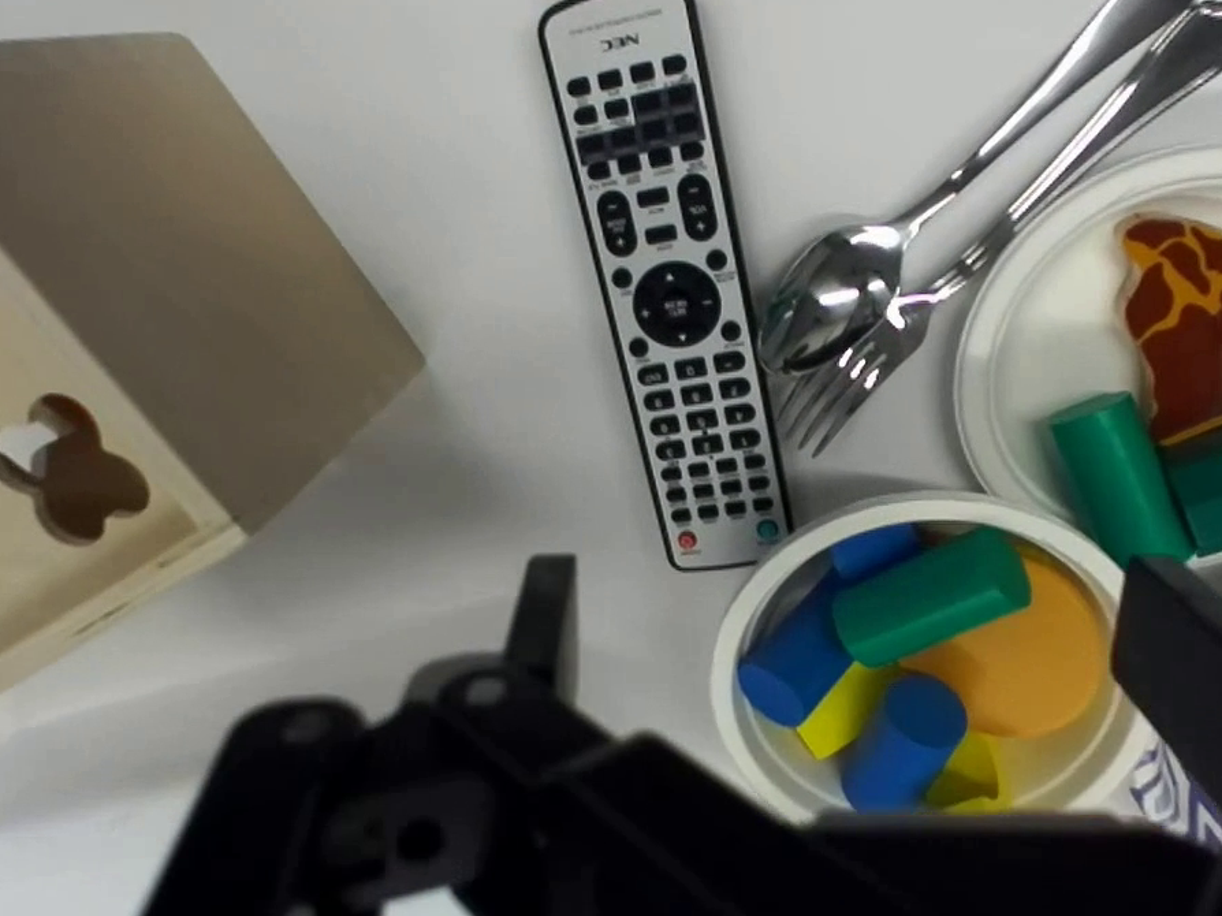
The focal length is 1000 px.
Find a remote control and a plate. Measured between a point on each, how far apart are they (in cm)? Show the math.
Remote control: pixel (621, 36), depth ≈ 31.3 cm
Plate: pixel (1046, 350), depth ≈ 35.5 cm
Difference across the image ≈ 17.6 cm
Depth difference = 35.5 − 31.3 = 4.2 cm
Distance = √(difference across the image² + depth difference²) = √(17.6² + 4.2²) = 18.1 cm
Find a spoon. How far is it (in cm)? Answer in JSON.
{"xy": [839, 289], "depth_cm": 34.3}
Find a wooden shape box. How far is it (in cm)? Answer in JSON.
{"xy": [92, 337], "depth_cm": 24.5}
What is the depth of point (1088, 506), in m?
0.356
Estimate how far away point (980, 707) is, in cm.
35.9
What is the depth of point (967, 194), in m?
0.339
